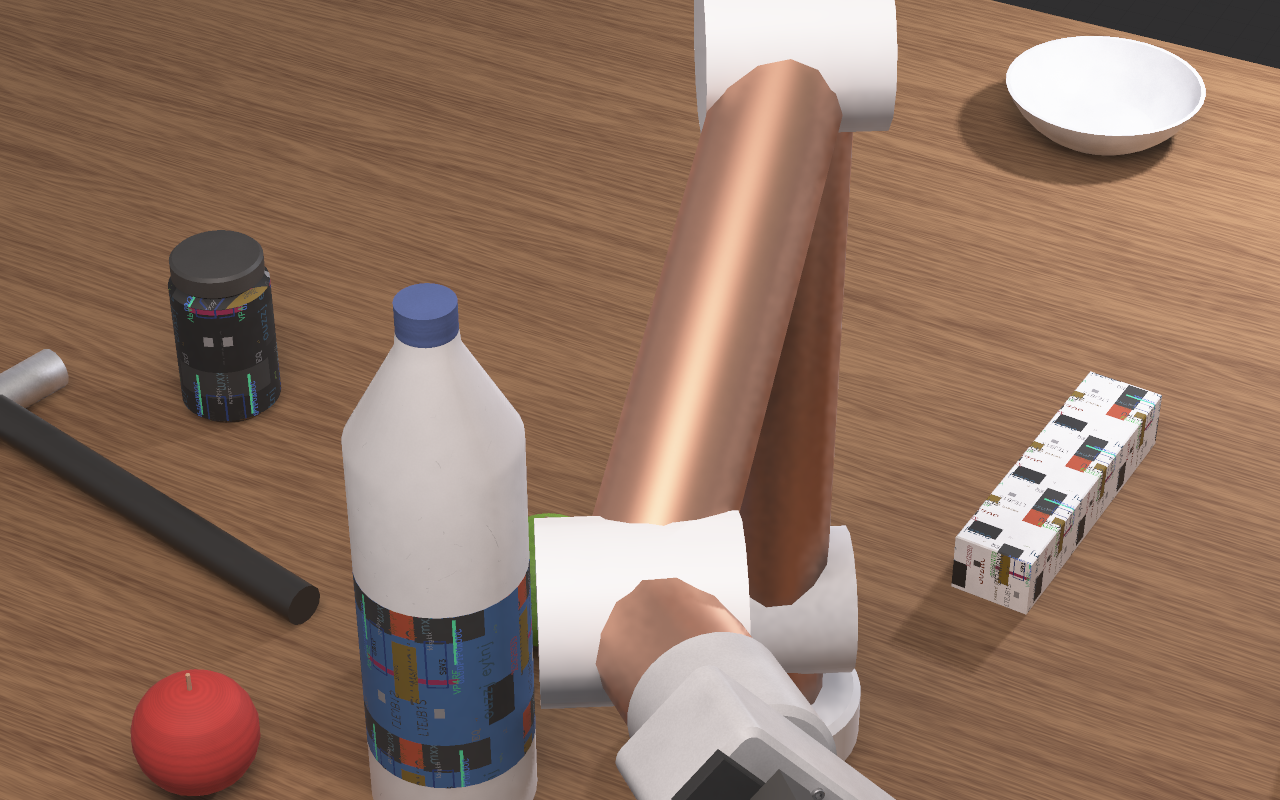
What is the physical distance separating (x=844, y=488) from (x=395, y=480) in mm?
442

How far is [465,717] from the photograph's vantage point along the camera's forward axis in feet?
4.412

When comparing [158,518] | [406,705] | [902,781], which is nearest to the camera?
[406,705]

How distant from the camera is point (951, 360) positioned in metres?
1.736

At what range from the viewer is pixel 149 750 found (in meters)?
1.391

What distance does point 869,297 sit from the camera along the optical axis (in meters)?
1.794

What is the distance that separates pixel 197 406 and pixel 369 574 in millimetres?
407

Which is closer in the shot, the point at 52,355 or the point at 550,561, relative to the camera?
the point at 550,561

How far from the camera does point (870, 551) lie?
1.583 metres

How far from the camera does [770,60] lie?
1.161m

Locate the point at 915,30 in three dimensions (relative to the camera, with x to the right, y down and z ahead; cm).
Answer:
(21.3, -28.6, 208.4)

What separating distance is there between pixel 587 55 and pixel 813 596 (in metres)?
0.783

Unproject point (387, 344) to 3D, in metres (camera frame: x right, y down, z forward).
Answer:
(-0.164, -0.036, 1.752)

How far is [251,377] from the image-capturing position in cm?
166.4

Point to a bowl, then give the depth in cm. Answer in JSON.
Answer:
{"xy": [1104, 93], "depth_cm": 199.3}

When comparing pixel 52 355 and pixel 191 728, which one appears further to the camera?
pixel 52 355

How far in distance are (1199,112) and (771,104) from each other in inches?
35.81

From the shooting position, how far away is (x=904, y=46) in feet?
6.773

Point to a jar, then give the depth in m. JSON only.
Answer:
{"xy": [224, 326], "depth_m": 1.634}
